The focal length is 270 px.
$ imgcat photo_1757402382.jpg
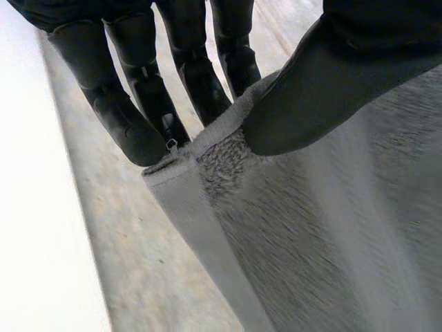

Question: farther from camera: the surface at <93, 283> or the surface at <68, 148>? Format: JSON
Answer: {"answer": "surface at <68, 148>"}

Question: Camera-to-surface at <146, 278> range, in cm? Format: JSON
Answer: {"answer_cm": 50.6}

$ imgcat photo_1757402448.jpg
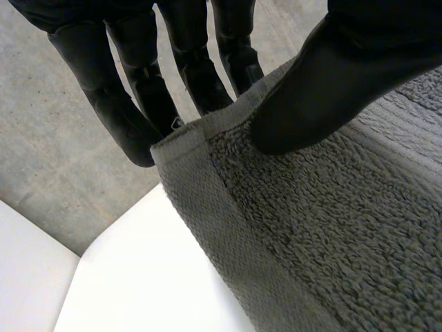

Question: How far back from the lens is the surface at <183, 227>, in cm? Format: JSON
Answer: {"answer_cm": 31.5}

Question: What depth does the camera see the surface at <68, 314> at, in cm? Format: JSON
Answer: {"answer_cm": 34.8}

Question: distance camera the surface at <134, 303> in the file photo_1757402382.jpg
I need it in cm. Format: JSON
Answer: {"answer_cm": 49.4}

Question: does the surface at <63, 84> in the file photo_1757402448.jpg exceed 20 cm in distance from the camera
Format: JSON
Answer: {"answer": true}

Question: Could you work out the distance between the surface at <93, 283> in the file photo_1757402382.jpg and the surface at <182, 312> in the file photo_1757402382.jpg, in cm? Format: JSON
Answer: {"answer_cm": 17.0}

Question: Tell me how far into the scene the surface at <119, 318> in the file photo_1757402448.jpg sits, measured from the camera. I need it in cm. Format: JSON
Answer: {"answer_cm": 25.9}

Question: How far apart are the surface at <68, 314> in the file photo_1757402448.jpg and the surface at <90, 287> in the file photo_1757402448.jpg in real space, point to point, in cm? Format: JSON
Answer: {"answer_cm": 3.8}

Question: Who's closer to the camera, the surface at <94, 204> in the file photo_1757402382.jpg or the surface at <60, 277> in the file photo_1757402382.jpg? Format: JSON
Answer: {"answer": "surface at <60, 277> in the file photo_1757402382.jpg"}

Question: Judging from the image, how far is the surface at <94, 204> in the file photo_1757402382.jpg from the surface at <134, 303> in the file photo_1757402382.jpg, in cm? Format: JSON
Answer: {"answer_cm": 20.5}

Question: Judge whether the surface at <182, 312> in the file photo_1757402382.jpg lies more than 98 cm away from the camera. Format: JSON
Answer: {"answer": false}

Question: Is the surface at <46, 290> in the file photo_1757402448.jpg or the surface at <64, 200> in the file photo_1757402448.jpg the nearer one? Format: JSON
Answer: {"answer": "surface at <46, 290> in the file photo_1757402448.jpg"}

